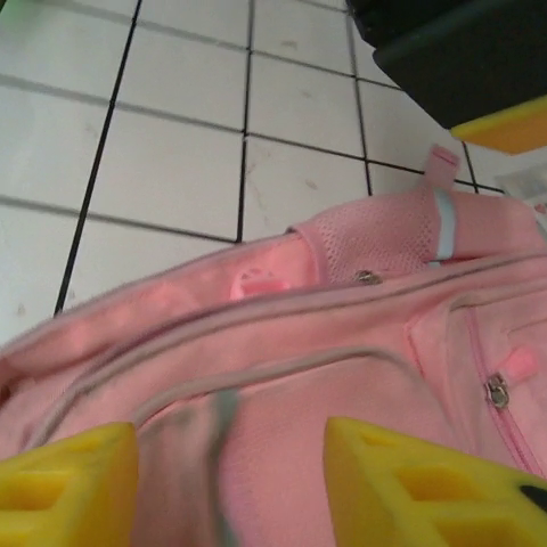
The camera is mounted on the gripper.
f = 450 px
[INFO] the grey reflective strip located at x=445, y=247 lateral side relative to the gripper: right
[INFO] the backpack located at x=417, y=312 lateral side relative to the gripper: right
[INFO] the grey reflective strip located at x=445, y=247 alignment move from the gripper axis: 12.3 centimetres to the right; 2.3 centimetres down
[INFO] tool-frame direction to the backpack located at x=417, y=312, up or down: down
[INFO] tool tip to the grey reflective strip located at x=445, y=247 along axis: 16.3 centimetres
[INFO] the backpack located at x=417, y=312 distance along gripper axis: 12.2 centimetres
